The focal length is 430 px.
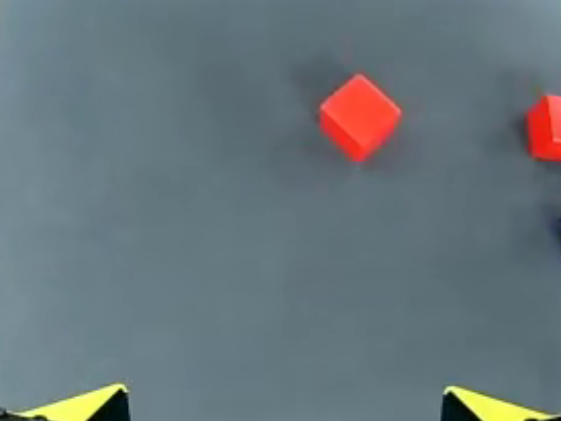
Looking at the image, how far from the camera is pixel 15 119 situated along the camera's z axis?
26.3cm

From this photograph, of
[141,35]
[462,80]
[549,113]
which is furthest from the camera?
[141,35]

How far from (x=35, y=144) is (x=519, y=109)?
0.32 meters

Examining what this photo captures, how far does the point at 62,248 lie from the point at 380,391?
0.20 m

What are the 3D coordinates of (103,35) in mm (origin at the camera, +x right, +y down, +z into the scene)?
(-125, -125, 270)

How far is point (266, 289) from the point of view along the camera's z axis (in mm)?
226

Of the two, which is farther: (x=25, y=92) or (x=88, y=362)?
(x=25, y=92)

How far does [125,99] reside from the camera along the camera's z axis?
0.26 meters

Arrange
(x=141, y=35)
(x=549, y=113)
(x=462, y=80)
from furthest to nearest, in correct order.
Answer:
(x=141, y=35) > (x=462, y=80) > (x=549, y=113)

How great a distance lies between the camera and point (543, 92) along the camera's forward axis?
0.24m

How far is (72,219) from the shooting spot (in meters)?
0.24

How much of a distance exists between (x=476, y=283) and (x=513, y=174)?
0.07m

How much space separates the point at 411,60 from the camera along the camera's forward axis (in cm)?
24.7

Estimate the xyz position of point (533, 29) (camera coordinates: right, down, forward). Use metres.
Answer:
(0.178, -0.131, 0.247)

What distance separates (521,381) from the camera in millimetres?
203

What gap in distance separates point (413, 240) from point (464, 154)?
6.1 centimetres

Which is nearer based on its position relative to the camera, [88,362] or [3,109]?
[88,362]

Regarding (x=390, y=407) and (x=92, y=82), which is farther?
(x=92, y=82)

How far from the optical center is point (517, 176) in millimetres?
227

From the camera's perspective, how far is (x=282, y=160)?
240 mm

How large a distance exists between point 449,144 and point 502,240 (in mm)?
63

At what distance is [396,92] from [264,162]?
0.293 ft

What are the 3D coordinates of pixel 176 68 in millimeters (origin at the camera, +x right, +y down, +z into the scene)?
(-66, -91, 258)
